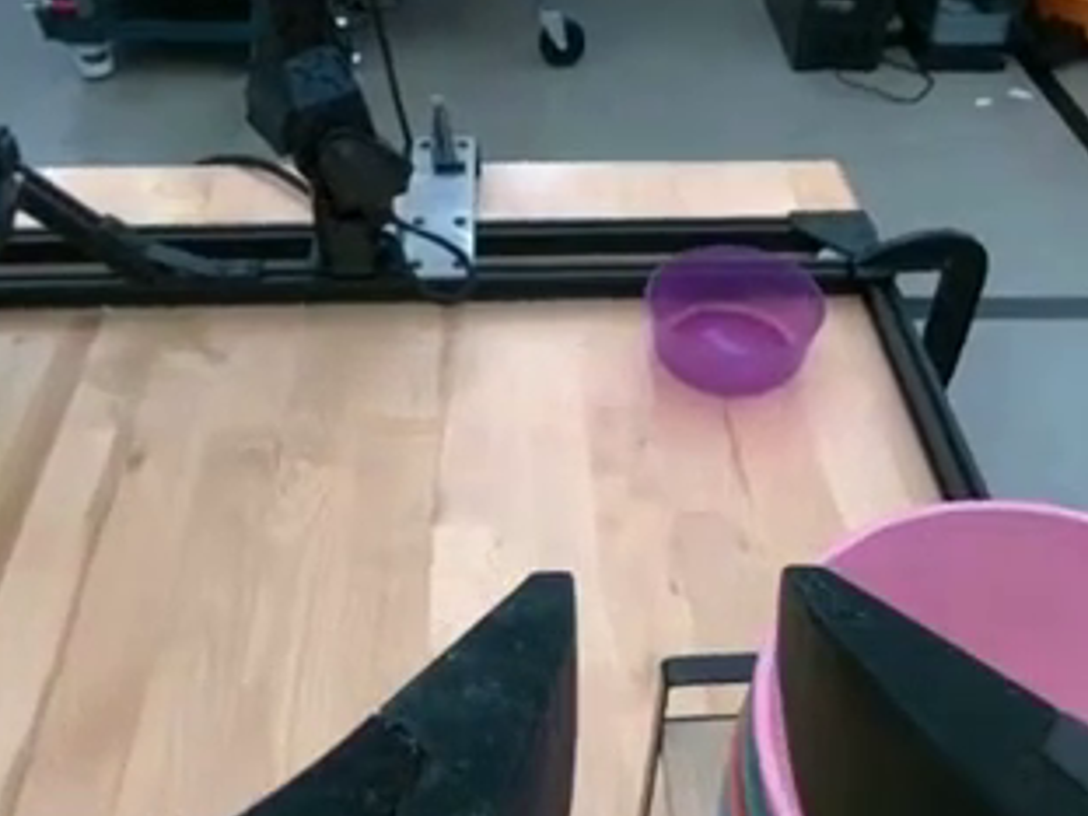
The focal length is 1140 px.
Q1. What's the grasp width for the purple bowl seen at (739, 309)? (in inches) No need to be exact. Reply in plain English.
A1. Close to 4 inches.

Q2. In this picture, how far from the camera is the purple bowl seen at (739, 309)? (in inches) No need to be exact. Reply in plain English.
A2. I'd estimate 31 inches.

